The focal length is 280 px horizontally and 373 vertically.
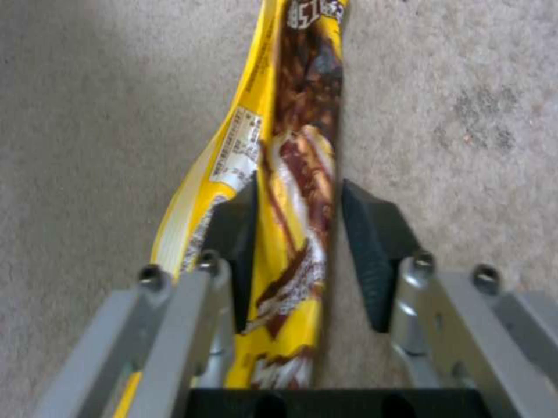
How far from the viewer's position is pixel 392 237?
0.306ft

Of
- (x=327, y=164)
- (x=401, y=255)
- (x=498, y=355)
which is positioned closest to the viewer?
(x=498, y=355)

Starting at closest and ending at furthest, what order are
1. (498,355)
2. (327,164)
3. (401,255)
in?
(498,355), (401,255), (327,164)

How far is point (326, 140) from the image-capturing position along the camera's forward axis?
130 millimetres

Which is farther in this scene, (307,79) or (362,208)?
(307,79)

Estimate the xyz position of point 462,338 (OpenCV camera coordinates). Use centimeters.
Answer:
(4.2, 2.2, 6.4)

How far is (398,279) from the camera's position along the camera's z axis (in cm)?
8.5

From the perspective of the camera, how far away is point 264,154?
0.425 ft

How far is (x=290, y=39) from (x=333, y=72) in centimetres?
2.6

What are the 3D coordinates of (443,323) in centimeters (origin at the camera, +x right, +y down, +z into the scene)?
(4.2, 2.1, 7.2)

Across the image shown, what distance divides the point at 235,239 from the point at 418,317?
0.059 meters

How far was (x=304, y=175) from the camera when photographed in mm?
127

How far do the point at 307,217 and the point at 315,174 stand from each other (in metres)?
0.015

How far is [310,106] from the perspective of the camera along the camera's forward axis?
13.6cm

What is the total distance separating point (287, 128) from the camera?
0.134 meters

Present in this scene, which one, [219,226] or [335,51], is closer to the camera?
[219,226]

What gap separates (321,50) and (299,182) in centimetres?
5.6

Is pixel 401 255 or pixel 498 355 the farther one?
pixel 401 255

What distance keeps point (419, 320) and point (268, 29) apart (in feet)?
0.402

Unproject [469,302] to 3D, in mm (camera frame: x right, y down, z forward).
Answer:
(46, 16, 67)

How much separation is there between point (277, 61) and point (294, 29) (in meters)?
0.020

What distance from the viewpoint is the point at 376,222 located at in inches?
3.92

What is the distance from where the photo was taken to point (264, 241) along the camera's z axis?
12.2cm
